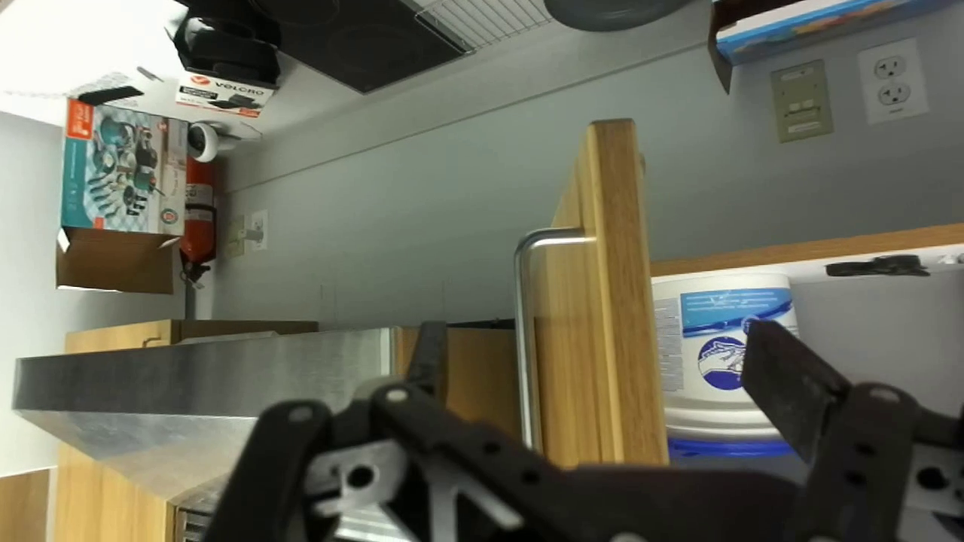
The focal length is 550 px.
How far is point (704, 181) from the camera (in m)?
0.929
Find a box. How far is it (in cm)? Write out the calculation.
Pixel: (125, 145)
Endpoints: (116, 289), (129, 110)
Span in the image = sqrt((129 - 116)**2 + (289 - 110)**2) = 179 px
Actual span ~ 42.5 cm
Distance = focal length * actual span / span in the image = 550 * 42.5 / 179 = 130.6 cm
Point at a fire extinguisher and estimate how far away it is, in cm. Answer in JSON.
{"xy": [199, 242], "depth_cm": 157.6}
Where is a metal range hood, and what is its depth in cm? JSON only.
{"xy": [155, 409], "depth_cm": 62.3}
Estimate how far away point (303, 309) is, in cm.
142.8
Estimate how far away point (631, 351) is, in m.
0.192
